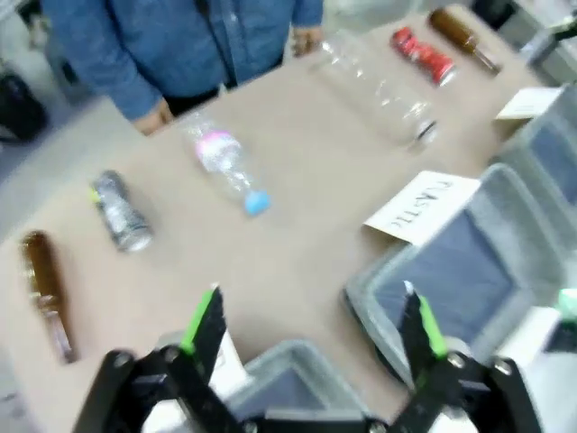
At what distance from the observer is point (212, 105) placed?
0.51 m

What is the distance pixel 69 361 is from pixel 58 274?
11.9 centimetres

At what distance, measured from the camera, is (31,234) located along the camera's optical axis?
36.7 centimetres

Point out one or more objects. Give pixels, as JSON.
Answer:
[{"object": "silver can", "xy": [121, 213]}]

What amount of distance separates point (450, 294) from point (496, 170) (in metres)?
0.18

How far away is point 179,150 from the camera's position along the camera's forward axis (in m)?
0.47

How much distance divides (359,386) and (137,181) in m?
0.42

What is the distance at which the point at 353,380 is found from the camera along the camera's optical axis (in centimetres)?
38.4

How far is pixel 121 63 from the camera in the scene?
430 millimetres

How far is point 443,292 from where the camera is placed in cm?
39.3

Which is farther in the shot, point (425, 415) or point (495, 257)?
point (495, 257)

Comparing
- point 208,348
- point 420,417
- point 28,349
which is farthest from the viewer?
point 28,349

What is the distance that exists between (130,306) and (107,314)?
34 millimetres

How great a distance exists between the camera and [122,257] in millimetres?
403

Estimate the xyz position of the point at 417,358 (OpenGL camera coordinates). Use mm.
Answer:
(52, -52, -111)

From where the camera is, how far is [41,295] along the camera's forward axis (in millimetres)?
343

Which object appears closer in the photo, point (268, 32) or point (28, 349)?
point (28, 349)

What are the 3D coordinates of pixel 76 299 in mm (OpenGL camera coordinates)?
(-275, -101, -371)
